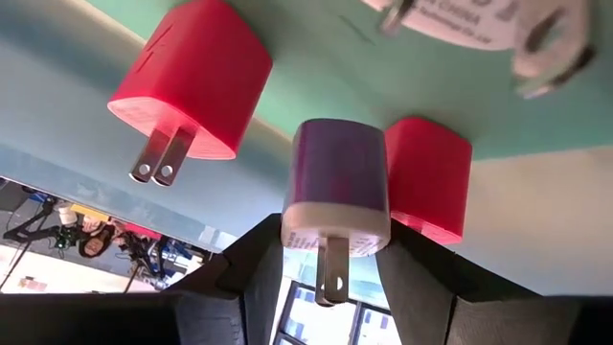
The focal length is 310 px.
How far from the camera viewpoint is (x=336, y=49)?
90 mm

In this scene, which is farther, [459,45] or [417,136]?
[417,136]

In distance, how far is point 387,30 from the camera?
0.079 m

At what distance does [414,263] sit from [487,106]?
0.056 m

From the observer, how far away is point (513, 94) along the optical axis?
0.087 meters

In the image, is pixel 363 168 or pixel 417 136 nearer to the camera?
pixel 363 168

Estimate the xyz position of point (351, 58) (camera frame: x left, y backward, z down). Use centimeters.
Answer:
(-1.3, -9.2, -3.5)

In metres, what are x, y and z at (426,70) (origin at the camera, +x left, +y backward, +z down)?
(-0.034, -0.088, -0.030)

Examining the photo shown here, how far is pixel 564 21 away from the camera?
0.064m

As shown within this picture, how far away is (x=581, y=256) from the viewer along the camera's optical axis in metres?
0.184

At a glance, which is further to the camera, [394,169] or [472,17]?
[394,169]

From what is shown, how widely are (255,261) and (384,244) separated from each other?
0.036m

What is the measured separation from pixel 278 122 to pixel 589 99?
0.355 ft

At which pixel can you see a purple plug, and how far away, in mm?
[337, 187], 83 mm

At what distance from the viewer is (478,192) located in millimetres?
147

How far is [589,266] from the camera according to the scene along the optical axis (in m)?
0.195

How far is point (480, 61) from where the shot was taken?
0.080m

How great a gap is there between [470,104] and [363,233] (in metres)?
0.054
